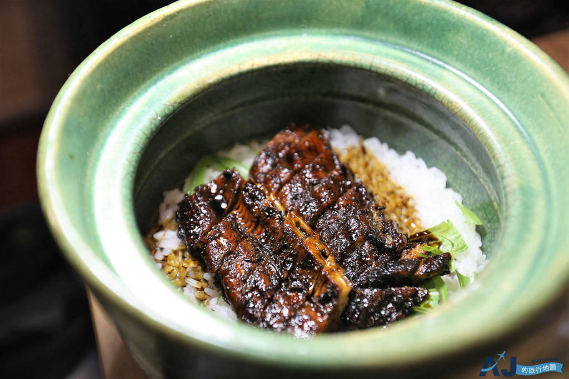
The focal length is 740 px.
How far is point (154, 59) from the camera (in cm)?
26.5
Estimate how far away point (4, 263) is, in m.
0.389
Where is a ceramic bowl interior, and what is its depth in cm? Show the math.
Location: (324, 109)
Edges: (162, 122), (483, 145)
Size in pixels = sqrt((483 - 162)**2 + (145 - 122)**2) = 322 px
Real size ~ 12.5 cm
Depth = focal length * real size / size in pixels = 740 * 12.5 / 322 = 28.7 cm
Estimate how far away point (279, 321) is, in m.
0.238
